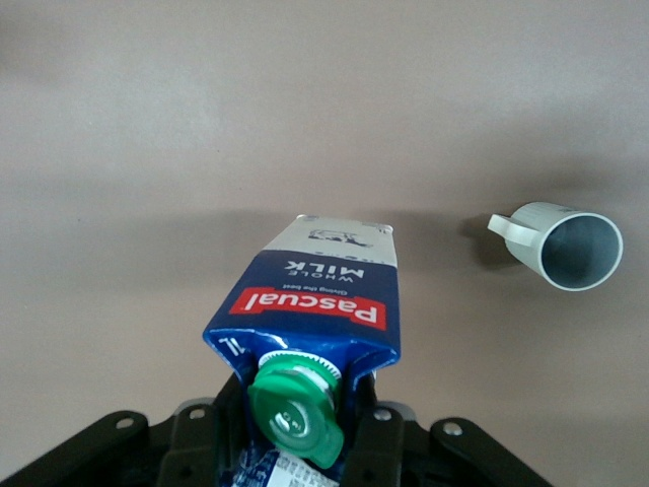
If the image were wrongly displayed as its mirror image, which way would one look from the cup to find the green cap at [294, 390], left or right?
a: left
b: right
b
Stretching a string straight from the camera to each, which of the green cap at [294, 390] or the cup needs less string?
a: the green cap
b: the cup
a
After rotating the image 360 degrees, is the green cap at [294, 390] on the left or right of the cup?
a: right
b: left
b
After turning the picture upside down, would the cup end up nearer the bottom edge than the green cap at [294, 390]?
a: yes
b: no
a
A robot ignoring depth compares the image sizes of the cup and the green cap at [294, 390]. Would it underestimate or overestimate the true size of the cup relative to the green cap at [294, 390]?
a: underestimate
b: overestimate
a
